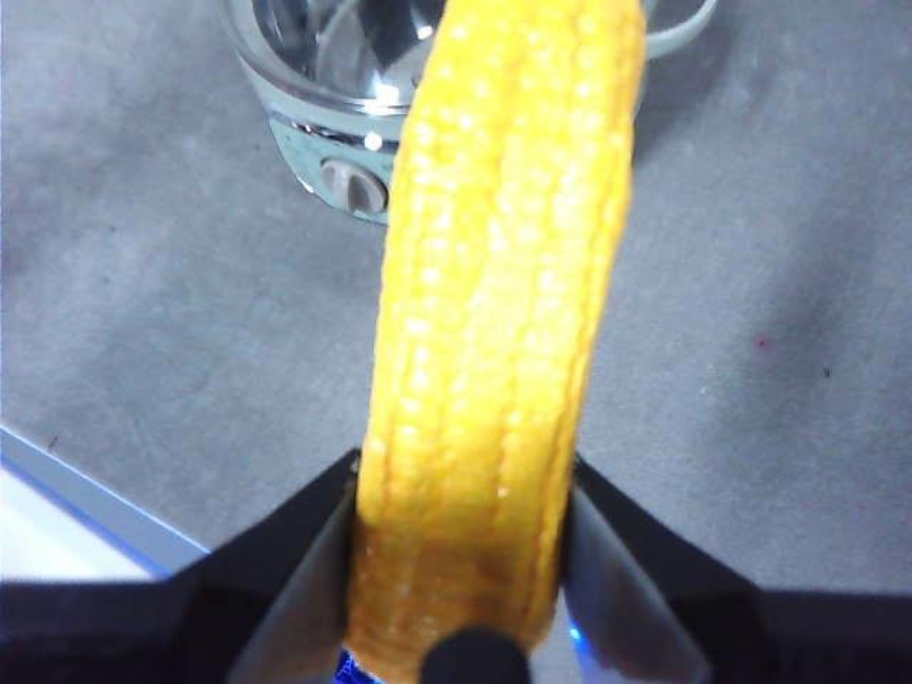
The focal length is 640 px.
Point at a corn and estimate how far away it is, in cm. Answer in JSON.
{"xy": [492, 328], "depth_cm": 9.7}
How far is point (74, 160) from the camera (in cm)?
50.1
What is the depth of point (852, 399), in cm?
35.6
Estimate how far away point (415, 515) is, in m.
0.101
